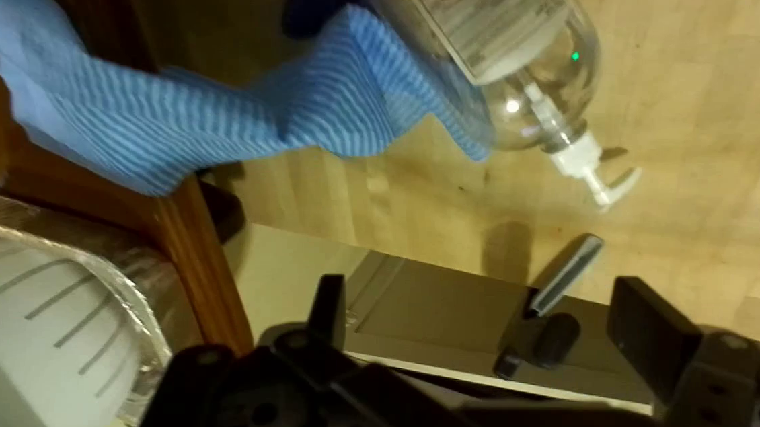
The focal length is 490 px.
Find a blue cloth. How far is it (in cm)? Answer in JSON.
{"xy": [217, 122], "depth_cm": 27.5}
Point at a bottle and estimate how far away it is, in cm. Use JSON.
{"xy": [527, 62], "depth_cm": 28.4}
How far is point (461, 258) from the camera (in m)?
0.489
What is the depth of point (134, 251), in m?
0.389
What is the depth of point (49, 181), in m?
0.428
